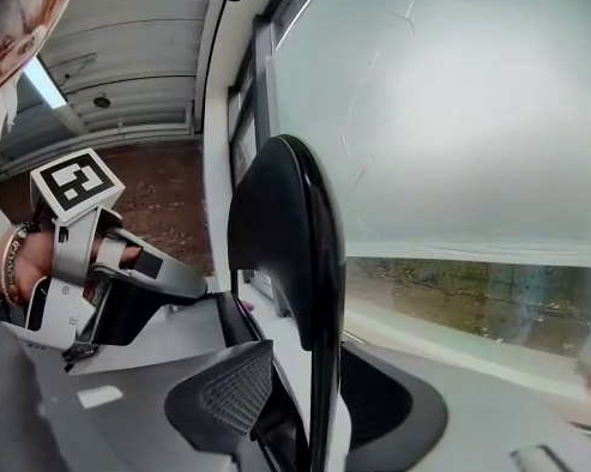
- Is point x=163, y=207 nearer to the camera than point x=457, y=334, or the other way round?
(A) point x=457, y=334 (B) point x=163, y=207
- A
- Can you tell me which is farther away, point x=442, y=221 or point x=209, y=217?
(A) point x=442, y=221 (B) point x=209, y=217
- B
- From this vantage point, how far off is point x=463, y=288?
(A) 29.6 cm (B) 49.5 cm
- A
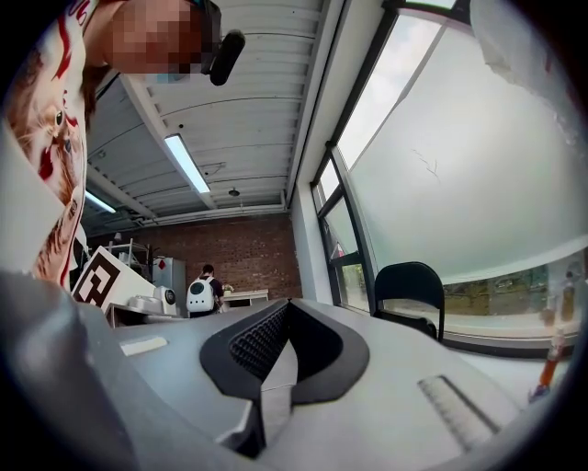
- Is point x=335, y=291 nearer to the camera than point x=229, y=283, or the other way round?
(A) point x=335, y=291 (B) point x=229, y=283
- A
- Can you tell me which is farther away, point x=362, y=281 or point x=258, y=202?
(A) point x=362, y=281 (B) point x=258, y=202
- B
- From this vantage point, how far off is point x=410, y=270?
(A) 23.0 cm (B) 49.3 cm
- B
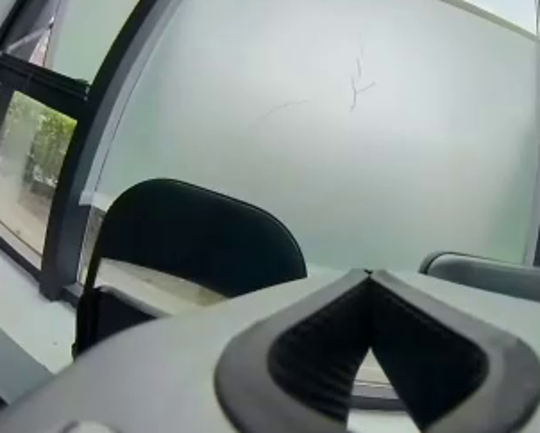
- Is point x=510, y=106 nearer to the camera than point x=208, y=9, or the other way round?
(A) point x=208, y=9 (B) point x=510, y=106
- B
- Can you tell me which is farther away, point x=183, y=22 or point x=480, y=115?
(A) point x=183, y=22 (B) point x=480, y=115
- A
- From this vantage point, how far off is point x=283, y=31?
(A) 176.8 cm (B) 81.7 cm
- B
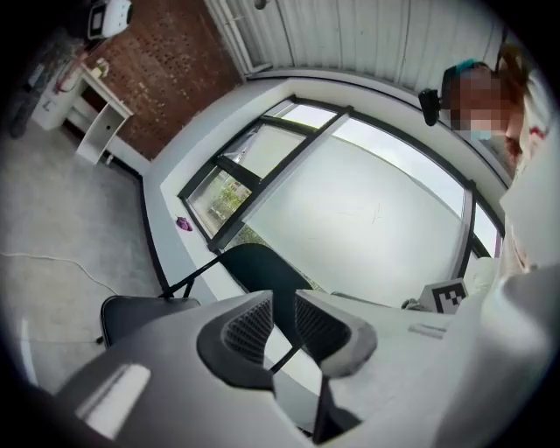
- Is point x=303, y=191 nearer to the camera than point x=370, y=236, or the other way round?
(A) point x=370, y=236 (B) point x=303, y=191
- A
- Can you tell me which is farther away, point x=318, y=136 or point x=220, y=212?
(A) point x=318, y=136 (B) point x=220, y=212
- B
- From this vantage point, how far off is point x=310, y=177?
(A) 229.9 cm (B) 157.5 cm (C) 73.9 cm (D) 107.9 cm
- D
